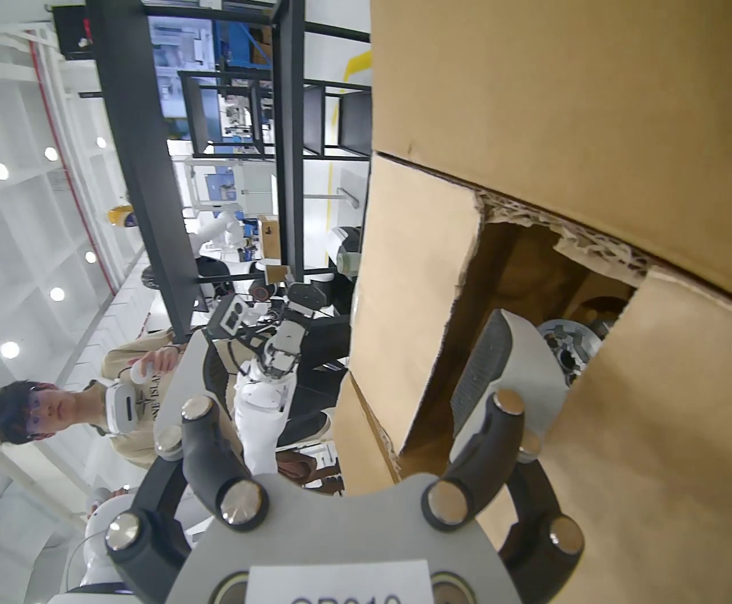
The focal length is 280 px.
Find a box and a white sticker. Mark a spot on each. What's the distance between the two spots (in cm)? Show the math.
Box: pixel (636, 458), depth ≈ 7.4 cm
White sticker: pixel (382, 581), depth ≈ 4.4 cm
Gap across the image ≈ 7.5 cm
Depth gap = 7.4 − 4.4 = 3.0 cm
Total distance = √(gap across the image² + depth gap²) = √(7.5² + 3.0²) = 8.1 cm
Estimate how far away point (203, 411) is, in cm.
7.4
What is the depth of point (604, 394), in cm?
8.2
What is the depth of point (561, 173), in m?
0.08
